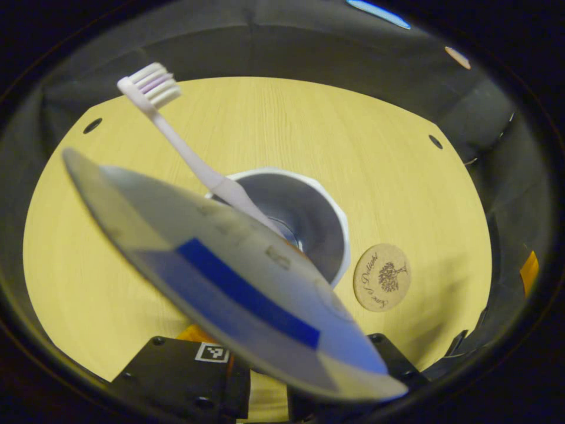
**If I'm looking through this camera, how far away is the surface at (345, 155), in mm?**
277 mm

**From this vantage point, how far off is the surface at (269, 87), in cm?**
32.8 cm

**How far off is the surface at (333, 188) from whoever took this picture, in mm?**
248 mm

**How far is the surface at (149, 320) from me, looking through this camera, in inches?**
5.6 in

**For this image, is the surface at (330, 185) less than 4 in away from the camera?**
Nope

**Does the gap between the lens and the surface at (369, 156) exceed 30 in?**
Nope

